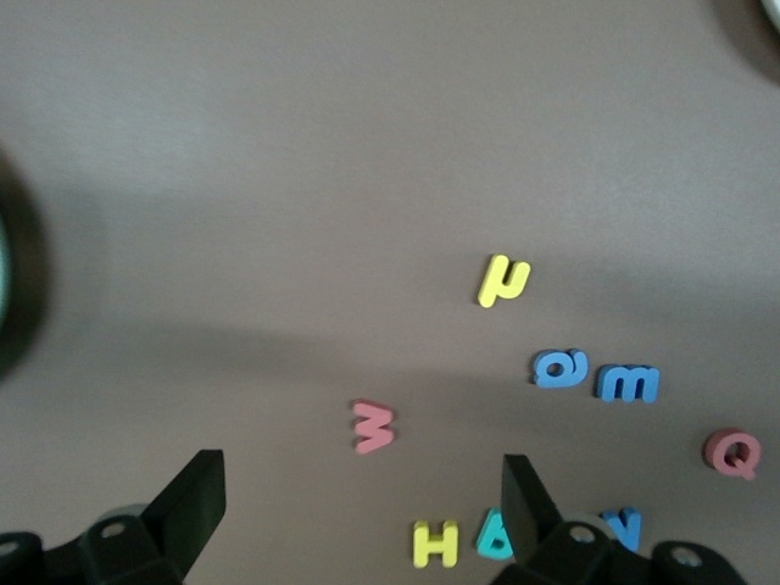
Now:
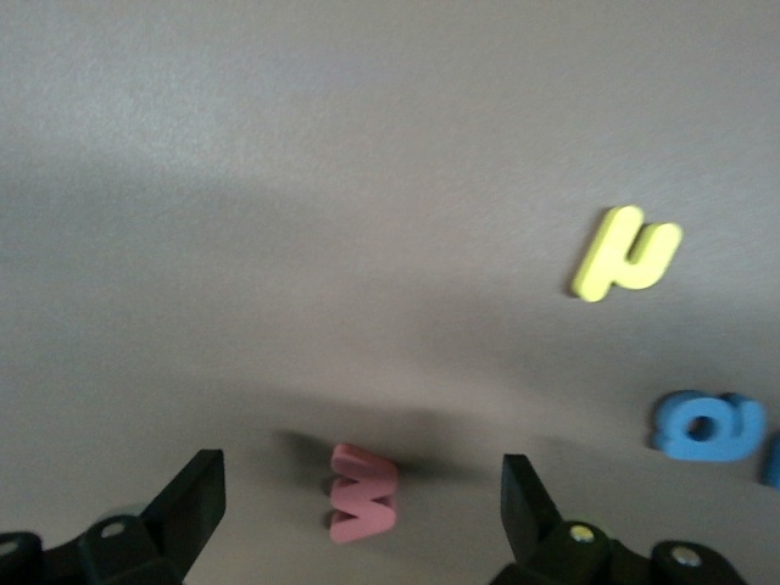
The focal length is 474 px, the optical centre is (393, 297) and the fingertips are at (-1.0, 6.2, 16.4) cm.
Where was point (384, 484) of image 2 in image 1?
[384, 417]
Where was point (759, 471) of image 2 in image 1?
[591, 389]
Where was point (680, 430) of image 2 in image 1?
[544, 372]
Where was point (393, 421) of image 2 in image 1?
[384, 379]
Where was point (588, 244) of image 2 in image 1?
[481, 275]
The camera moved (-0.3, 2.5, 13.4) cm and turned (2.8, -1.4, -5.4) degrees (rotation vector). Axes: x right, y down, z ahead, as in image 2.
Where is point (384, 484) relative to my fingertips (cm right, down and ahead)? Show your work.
In image 1: (384, 417)
Lens distortion: small
With the camera's turn undone = (384, 417) rotated by (-2.8, 1.4, 5.4) degrees = (383, 441)
Disparity in y = 441 - 484 = -43 px
Pixels from centre = 441 - 297 = 144 px
Depth = (focal length × move down - pixels from centre × move ahead) / disparity = (474 × 2.5 - 144 × 13.4) / (-43) = (1185 - 1929.6) / (-43) = -744.6 / (-43) = 17.3 cm
Right of the camera = (x - centre x) × depth / focal length = (384 - 393) × 17.3 / 474 = -0.3 cm
Down from the camera = (y - centre y) × depth / focal length = (484 - 297) × 17.3 / 474 = 6.8 cm
Offset = (right, down, depth) - fingertips = (-0.3, 6.8, 17.3) - (-1.0, 6.2, 16.4) = (0.7, 0.6, 0.9) cm
Between the fingers? maybe
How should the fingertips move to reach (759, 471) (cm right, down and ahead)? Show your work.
In image 1: (591, 389)
Lens distortion: small
With the camera's turn undone = (591, 389) rotated by (-2.8, 1.4, 5.4) degrees = (596, 434)
Disparity in x = 596 - 759 = -163 px
Pixels from centre = 596 - 393 = 203 px
Depth = (focal length × move right - pixels from centre × move ahead) / disparity = (474 × (-0.3) - 203 × 13.4) / (-163) = (-142.2 - 2720.2) / (-163) = -2862.4 / (-163) = 17.6 cm
Right of the camera ≈ 13.8 cm
Down from the camera ≈ 6.5 cm
Offset = (right, down, depth) - fingertips = (13.8, 6.5, 17.6) - (-1.0, 6.2, 16.4) = (14.8, 0.3, 1.2) cm
Between the fingers? no
